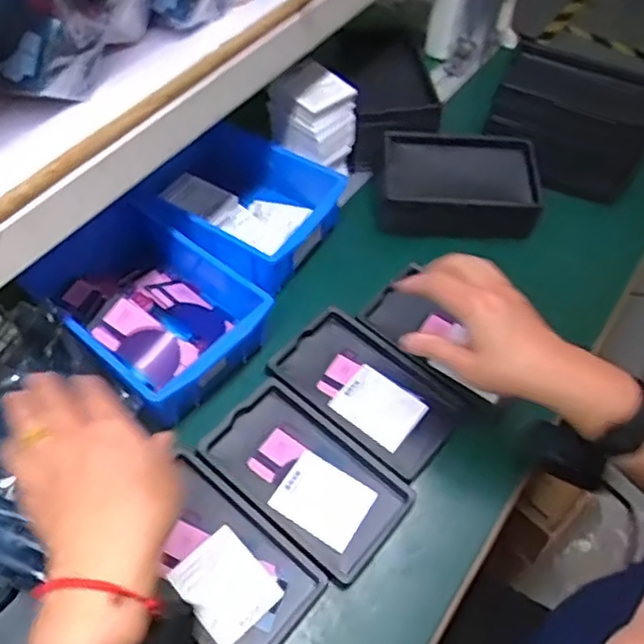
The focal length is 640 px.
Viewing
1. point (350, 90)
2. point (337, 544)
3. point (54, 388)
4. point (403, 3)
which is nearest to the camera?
point (54, 388)

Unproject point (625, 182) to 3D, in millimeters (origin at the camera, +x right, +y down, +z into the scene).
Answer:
(328, -151, 696)

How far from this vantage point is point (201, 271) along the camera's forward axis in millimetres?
610

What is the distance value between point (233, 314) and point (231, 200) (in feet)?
0.432

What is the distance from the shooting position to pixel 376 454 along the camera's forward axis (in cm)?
53.2

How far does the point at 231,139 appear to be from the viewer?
66.8 cm

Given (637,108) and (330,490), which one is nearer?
(330,490)

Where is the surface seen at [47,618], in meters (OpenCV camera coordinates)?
(-0.134, 0.145, 0.313)

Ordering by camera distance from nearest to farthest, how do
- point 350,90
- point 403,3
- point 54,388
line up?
1. point 54,388
2. point 350,90
3. point 403,3

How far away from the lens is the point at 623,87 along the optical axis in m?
0.670

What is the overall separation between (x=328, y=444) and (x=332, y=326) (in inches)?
4.67

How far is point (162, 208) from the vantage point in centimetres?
60.0

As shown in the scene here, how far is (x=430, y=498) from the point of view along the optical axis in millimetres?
511

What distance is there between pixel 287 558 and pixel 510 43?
74.1 cm

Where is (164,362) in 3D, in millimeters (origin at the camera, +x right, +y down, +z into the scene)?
(-133, 35, 544)

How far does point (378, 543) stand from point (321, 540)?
1.74 inches

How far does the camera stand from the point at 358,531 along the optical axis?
0.498m

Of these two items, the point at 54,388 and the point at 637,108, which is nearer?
the point at 54,388

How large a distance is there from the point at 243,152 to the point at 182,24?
21.8 centimetres

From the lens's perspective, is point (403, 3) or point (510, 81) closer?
point (510, 81)

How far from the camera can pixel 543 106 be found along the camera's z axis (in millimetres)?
654

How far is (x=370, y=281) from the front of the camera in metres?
0.741

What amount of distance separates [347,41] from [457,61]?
217mm
